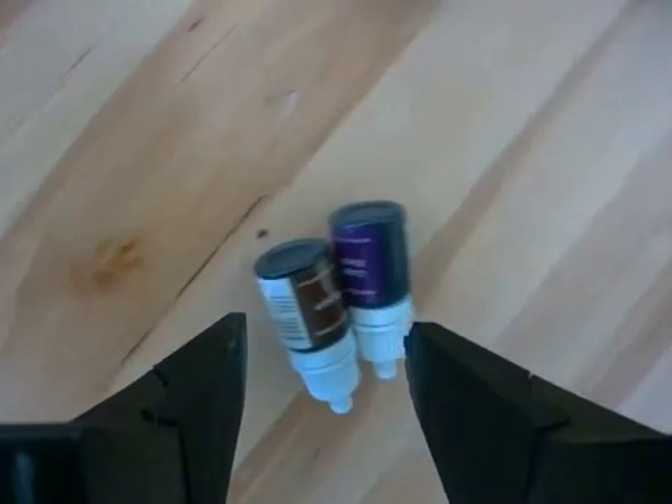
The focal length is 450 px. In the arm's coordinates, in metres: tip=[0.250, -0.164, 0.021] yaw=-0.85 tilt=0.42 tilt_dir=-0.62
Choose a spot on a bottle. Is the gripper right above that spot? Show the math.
Bottle: at (296, 273)
Where the gripper would land: (323, 328)
Offset right in the image ≈ -0.007 m
Offset up in the image ≈ 0.015 m
Image right, in the arm's axes = (cos(yaw), sin(yaw)) = (cos(-0.85), sin(-0.85)) = (0.660, -0.751)
Image up, in the arm's axes = (-sin(yaw), cos(yaw)) = (0.751, 0.660)
Move = offset right · image right + offset up · image up = -0.007 · (0.660, -0.751) + 0.015 · (0.751, 0.660) = (0.007, 0.015) m
Target = tip + move = (0.250, -0.164) + (0.007, 0.015) = (0.257, -0.149) m
Length of the move = √(0.007² + 0.015²) = 0.017 m
Lined up (within 0.02 m)? 0.017 < 0.02, so yes
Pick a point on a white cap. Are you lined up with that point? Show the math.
White cap: at (328, 368)
Where the gripper would land: (323, 328)
Offset right in the image ≈ 0.002 m
Offset up in the image ≈ -0.011 m
Image right, in the arm's axes = (cos(yaw), sin(yaw)) = (cos(-0.85), sin(-0.85)) = (0.660, -0.751)
Image up, in the arm's axes = (-sin(yaw), cos(yaw)) = (0.751, 0.660)
Move = offset right · image right + offset up · image up = 0.002 · (0.660, -0.751) + (-0.011) · (0.751, 0.660) = (-0.007, -0.009) m
Target = tip + move = (0.250, -0.164) + (-0.007, -0.009) = (0.243, -0.173) m
Length of the move = √((-0.007)² + (-0.009)²) = 0.011 m
Lined up (within 0.02 m)? 0.011 < 0.02, so yes
